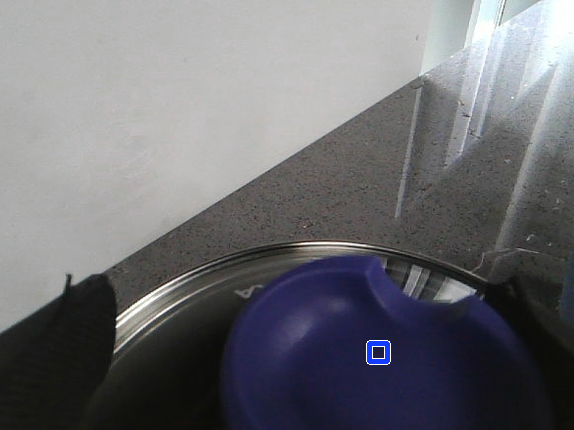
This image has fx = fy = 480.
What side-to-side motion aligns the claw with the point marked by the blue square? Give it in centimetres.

In the left-right direction, the point marked by the blue square is displaced from the claw by 1.7 cm to the right.

